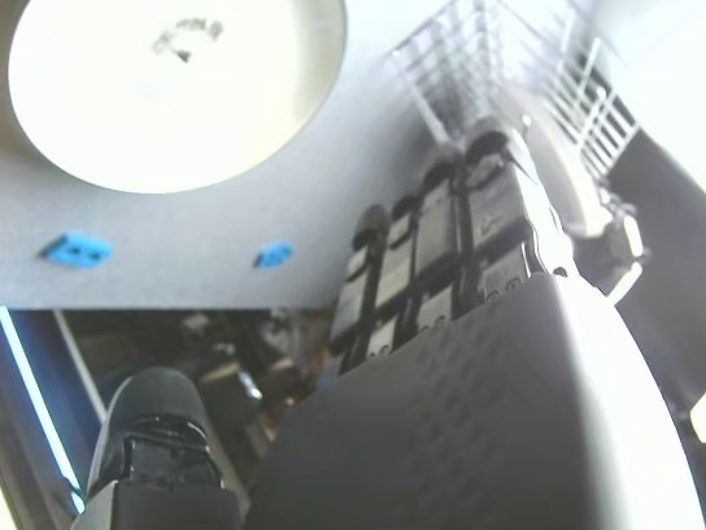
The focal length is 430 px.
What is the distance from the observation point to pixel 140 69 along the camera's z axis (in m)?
0.255

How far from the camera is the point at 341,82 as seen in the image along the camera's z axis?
0.356 meters

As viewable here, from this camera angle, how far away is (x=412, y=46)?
1.190 ft

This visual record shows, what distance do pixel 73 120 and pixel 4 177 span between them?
0.219 ft

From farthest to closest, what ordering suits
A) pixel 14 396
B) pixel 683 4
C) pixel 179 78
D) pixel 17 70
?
pixel 14 396, pixel 683 4, pixel 179 78, pixel 17 70

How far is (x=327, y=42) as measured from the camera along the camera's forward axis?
283mm

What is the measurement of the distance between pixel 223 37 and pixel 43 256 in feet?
0.729

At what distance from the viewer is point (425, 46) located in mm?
371

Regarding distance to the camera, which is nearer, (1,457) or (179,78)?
(179,78)

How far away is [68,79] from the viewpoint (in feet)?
0.748

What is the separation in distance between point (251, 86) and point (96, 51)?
100 millimetres

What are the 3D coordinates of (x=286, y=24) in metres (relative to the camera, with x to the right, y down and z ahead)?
(-0.042, -0.152, 0.280)

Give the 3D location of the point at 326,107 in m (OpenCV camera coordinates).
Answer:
(-0.022, -0.135, 0.374)

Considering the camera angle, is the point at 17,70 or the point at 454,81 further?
the point at 454,81

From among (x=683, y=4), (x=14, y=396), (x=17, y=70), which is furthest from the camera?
(x=14, y=396)

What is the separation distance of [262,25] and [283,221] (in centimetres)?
25.6

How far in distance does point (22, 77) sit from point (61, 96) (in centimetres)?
3.6

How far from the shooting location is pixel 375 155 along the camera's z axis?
48.7 cm

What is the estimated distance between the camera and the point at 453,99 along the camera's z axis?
0.467 m

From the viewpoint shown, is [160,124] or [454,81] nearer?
[160,124]

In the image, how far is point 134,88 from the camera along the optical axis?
264 millimetres

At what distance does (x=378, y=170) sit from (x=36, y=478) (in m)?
0.543

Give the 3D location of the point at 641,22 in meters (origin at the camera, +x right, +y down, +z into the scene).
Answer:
(0.298, -0.250, 0.436)
